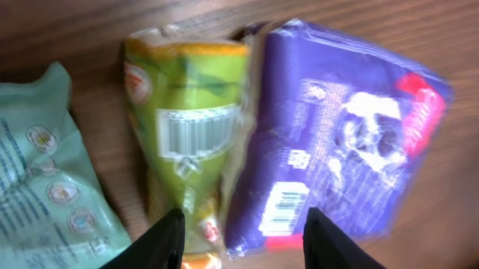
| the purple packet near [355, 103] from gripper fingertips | 0.08 m. |
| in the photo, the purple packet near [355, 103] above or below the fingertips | Above. |
